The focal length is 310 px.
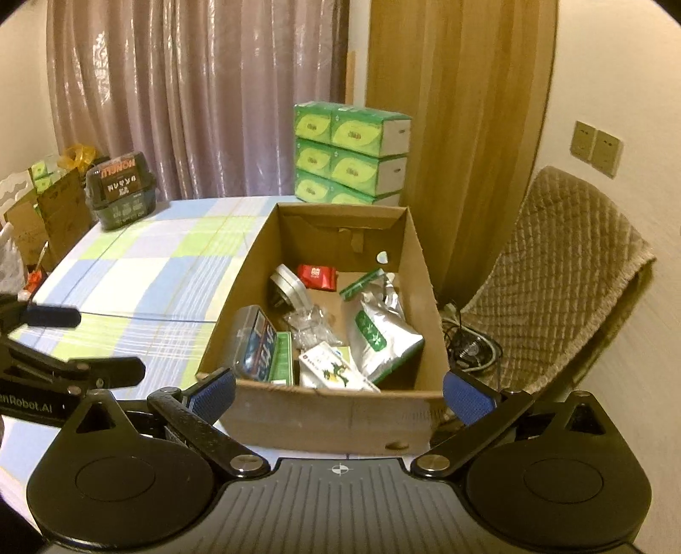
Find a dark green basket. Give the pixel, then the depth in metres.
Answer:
(121, 194), 0.636 metres

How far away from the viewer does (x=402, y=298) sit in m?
0.493

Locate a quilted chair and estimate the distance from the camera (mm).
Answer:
(566,273), 565 mm

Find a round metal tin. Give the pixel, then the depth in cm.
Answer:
[290, 290], 43.8 cm

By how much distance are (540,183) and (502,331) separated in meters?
0.414

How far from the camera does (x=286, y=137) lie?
145.1cm

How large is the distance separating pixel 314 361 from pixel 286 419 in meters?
0.093

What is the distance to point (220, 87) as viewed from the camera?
1.240m

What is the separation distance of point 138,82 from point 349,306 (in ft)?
5.436

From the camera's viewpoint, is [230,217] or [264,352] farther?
[230,217]

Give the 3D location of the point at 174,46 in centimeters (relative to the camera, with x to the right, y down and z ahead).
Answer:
(-78.7, -119.0, 102.0)

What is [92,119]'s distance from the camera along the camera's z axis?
1220 millimetres

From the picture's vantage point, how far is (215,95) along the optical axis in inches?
49.54

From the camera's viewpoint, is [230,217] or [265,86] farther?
[265,86]

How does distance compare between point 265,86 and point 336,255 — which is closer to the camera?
point 336,255

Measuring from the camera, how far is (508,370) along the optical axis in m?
0.745

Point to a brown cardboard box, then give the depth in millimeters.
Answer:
(332, 420), 259 millimeters

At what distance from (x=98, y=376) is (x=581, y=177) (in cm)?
87.8

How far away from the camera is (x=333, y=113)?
1.885 ft

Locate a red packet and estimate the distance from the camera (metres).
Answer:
(316, 276), 0.519 metres

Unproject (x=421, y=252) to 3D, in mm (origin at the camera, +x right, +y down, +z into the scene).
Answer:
(102, -54, 385)

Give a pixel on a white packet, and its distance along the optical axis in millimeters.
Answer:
(332, 371), 340 millimeters

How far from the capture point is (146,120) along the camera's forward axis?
1.261 meters
